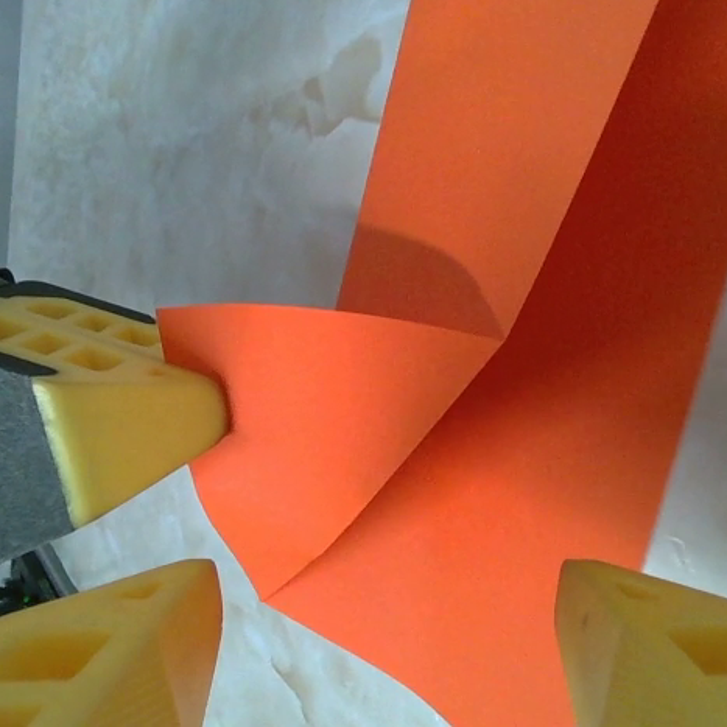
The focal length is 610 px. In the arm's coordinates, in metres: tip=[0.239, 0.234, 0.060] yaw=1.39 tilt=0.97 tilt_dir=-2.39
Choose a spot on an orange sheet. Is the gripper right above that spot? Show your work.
Orange sheet: pixel (539, 470)
Going straight down, the gripper lands at: (572, 541)
Gap right in the image ~ -0.007 m
Gap up in the image ~ 0.013 m
Image right, in the arm's axes = (cos(yaw), sin(yaw)) = (cos(1.39), sin(1.39)) = (0.180, 0.984)
Image up, in the arm's axes = (-sin(yaw), cos(yaw)) = (-0.984, 0.180)
Move = gap right * image right + gap up * image up = -0.007 * (0.180, 0.984) + 0.013 * (-0.984, 0.180) = (-0.014, -0.005) m
Target = tip + move = (0.239, 0.234) + (-0.014, -0.005) = (0.225, 0.229) m
Distance to move = sqrt((-0.014)**2 + (-0.005)**2) = 0.015 m
Lined up (within 0.02 m)? 0.015 < 0.02, so yes
